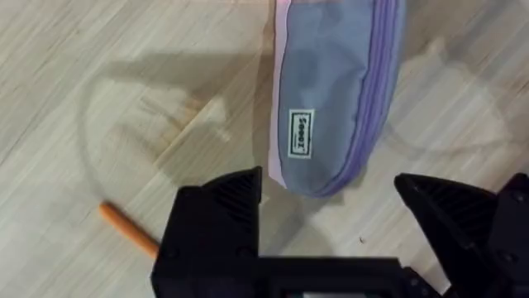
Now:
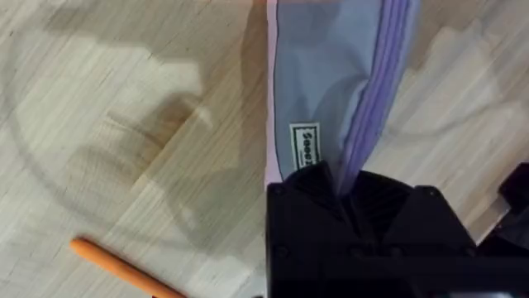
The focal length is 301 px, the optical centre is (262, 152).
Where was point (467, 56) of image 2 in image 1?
[454, 68]
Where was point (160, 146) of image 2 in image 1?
[180, 129]
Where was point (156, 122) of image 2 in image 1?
[178, 108]
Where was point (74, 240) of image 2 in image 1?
[102, 205]
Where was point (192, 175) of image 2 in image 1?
[205, 157]
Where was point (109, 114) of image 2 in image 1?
[142, 98]
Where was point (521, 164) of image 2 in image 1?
[517, 173]
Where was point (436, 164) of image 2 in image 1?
[429, 165]
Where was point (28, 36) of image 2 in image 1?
[88, 34]
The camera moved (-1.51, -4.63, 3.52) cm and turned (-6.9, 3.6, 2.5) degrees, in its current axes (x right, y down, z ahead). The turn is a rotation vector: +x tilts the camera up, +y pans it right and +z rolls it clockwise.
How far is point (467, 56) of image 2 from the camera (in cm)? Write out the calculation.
Same point in image 1: (454, 68)
Lens distortion: small
With the camera's turn undone = (454, 68) rotated by (6.9, -3.6, -2.5) degrees = (431, 23)
Shift in x = 431 - 467 = -36 px
Pixels from centre = 431 - 262 = 169 px
Depth = (focal length * move right - pixels from centre * move ahead) / shift = (301 * (-1.51) - 169 * 3.52) / (-36) = (-454.51 - 594.88) / (-36) = -1049.39 / (-36) = 29.1 cm
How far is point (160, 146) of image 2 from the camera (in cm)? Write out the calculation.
Same point in image 1: (180, 129)
Lens distortion: small
With the camera's turn undone = (180, 129) rotated by (6.9, -3.6, -2.5) degrees = (156, 95)
Shift in y = 95 - 146 = -51 px
Pixels from centre = 95 - 152 = -57 px
Depth = (focal length * move down - pixels from centre * move ahead) / shift = (301 * (-4.63) - (-57) * 3.52) / (-51) = (-1393.63 - (-200.64)) / (-51) = -1192.99 / (-51) = 23.4 cm
